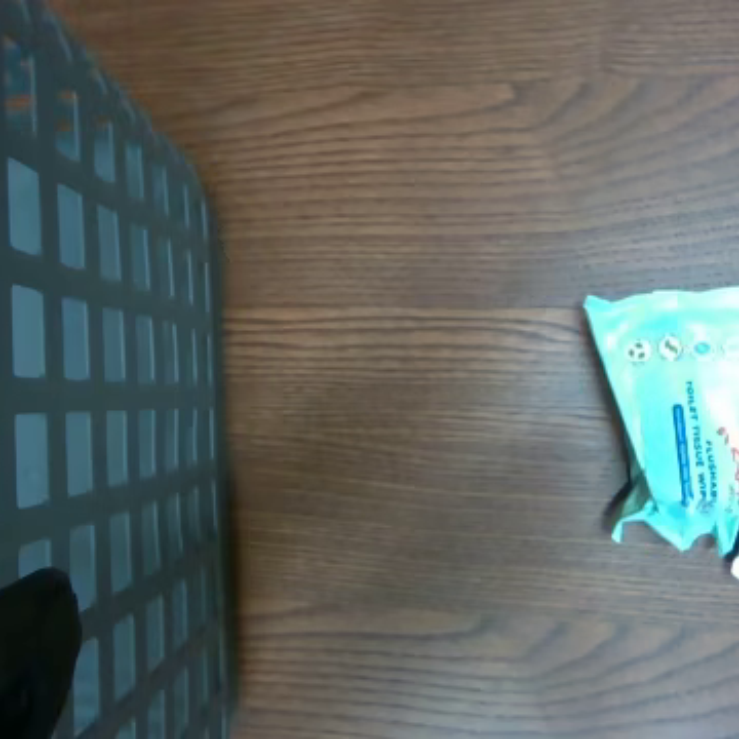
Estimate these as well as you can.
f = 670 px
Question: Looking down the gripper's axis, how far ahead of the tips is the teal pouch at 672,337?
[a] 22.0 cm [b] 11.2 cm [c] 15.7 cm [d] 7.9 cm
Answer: a

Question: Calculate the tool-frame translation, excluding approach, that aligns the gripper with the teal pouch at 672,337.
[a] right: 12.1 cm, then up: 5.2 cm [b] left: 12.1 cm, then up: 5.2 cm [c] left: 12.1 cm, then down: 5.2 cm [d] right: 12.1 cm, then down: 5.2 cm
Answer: d

